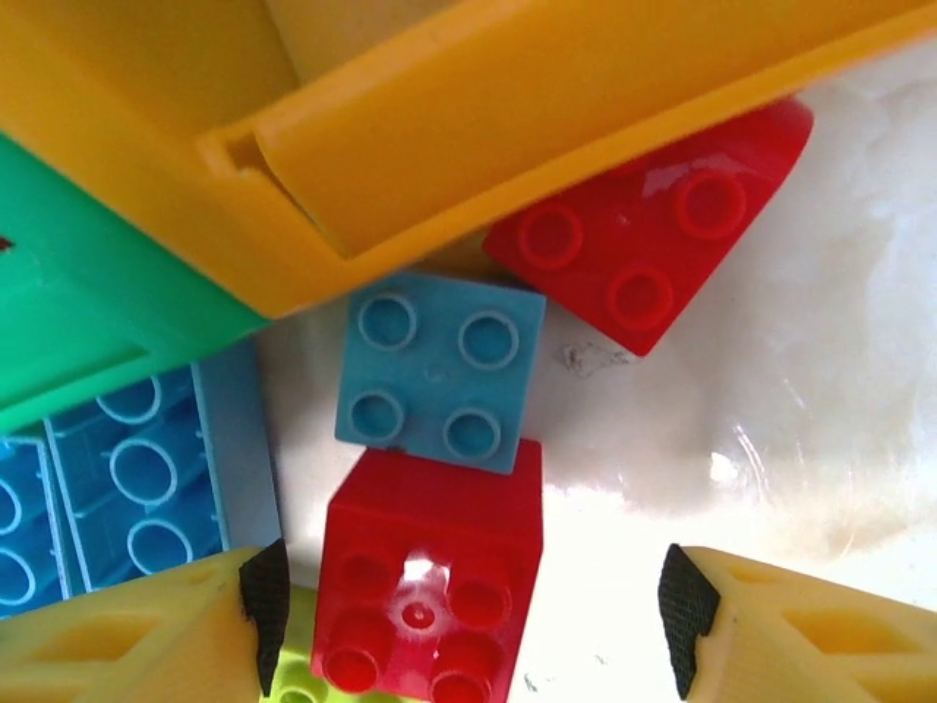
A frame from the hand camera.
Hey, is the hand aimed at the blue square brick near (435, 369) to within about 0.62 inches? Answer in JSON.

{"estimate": false}

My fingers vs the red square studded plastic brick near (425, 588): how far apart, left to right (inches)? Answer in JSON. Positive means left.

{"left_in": 0.3}

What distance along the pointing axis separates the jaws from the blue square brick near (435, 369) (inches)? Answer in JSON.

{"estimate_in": 0.6}

